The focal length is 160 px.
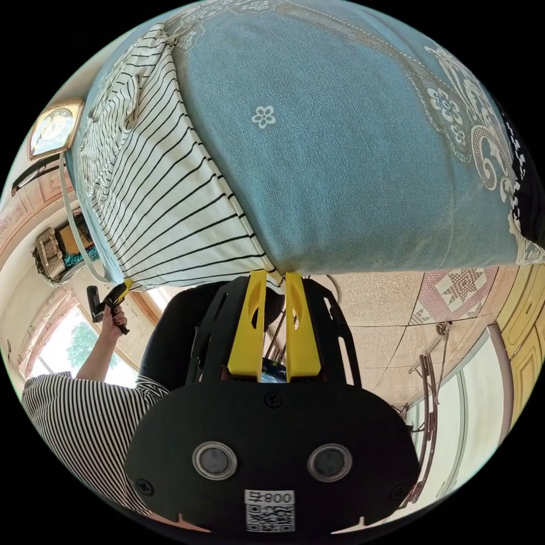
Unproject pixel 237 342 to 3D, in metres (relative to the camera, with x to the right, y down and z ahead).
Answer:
(-0.017, 0.030, 0.069)

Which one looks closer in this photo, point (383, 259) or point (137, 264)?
point (383, 259)

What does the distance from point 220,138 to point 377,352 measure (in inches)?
54.08

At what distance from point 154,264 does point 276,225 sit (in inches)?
11.04

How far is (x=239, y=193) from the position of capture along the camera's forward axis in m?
0.141

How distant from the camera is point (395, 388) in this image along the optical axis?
3.944 ft

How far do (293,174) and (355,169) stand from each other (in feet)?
0.165

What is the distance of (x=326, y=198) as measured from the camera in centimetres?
11.6

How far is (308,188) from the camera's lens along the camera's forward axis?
11.8 cm

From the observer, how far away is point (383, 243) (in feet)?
0.383

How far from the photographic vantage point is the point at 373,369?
3.619 ft

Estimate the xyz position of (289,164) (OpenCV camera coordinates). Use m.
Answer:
(0.012, -0.093, 0.112)

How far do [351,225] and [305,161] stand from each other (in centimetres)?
6.5

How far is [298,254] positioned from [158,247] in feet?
0.806

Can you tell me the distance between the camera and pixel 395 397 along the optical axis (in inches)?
52.63

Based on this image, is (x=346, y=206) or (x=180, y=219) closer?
(x=346, y=206)

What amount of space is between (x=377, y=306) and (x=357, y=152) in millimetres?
884

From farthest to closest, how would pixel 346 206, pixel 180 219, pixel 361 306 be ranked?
pixel 361 306 > pixel 180 219 > pixel 346 206

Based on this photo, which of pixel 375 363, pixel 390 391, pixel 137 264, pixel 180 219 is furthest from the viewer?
pixel 390 391

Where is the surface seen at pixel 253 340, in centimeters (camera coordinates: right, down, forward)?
(-1.0, 3.0, 7.0)

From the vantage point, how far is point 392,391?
1.268 m

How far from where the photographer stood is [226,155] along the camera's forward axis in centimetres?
12.3

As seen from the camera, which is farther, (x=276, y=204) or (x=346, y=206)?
(x=276, y=204)
